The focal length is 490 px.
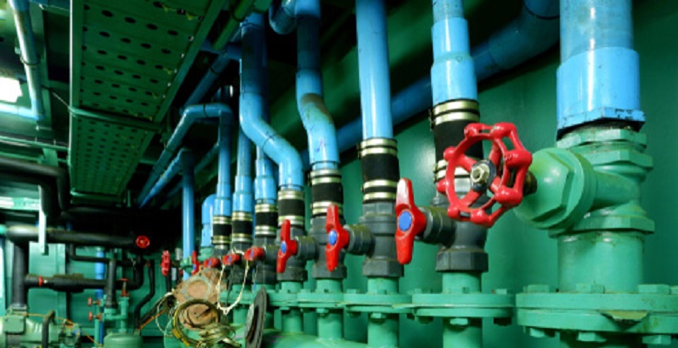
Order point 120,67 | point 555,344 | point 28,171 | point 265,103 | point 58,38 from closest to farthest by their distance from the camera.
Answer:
point 555,344, point 120,67, point 265,103, point 58,38, point 28,171

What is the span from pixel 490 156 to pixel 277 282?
149 centimetres

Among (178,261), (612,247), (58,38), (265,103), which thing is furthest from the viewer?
(178,261)

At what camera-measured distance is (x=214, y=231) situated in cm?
258

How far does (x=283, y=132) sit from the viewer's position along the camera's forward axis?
2514 mm

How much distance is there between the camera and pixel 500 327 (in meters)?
1.22

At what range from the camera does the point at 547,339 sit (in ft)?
3.63

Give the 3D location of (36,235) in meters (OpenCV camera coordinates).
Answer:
(-2.56, 0.52, 4.18)

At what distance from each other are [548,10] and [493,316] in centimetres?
66

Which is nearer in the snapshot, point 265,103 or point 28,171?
point 265,103

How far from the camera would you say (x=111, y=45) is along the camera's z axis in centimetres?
137

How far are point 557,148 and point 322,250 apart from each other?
0.87 meters

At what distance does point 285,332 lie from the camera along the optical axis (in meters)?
1.62

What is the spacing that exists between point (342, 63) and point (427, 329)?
1.10m

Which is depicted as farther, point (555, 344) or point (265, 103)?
point (265, 103)

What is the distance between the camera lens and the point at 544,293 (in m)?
0.66

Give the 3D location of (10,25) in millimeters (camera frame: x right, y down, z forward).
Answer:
(-1509, -682, 2270)

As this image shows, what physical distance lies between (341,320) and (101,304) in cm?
410

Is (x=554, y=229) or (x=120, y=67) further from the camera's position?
(x=120, y=67)

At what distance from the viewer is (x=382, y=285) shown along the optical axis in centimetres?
118

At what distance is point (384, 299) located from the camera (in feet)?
3.60

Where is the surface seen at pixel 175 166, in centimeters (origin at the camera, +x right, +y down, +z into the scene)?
(-125, -6, 376)

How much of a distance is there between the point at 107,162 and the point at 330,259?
6.69 feet
